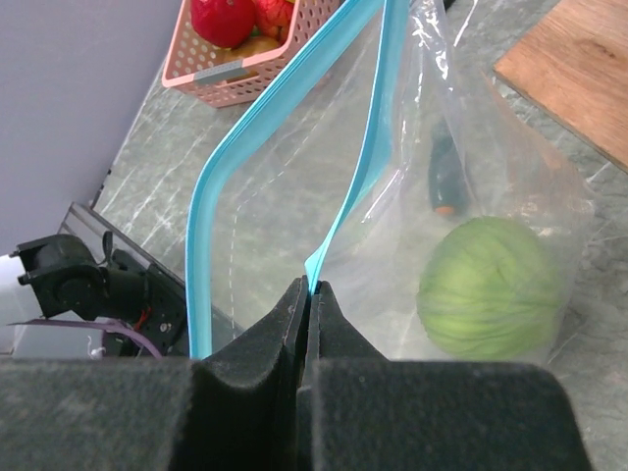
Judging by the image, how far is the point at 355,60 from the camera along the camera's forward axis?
0.485m

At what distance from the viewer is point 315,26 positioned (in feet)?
1.548

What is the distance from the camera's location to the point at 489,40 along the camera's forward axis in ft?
1.304

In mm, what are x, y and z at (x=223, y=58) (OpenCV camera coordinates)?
(-130, -254, 613)

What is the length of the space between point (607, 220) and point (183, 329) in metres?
0.451

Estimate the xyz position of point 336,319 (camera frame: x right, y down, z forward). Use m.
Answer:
(0.005, 0.020, 0.102)

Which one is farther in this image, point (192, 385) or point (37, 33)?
point (37, 33)

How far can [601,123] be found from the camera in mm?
314

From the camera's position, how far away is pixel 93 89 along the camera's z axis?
722 millimetres

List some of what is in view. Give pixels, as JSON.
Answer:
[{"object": "green fruit", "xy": [491, 288]}, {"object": "teal zipper strip", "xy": [366, 167]}]

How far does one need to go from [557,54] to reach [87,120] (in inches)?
27.78

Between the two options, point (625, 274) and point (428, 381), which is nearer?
point (428, 381)

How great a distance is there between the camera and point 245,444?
0.051 metres

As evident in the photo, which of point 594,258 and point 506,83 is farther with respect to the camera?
point 506,83

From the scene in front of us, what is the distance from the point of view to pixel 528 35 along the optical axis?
36.3cm

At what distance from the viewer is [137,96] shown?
77.7 centimetres

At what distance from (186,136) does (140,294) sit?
237mm

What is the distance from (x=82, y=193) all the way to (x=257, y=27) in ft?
1.525
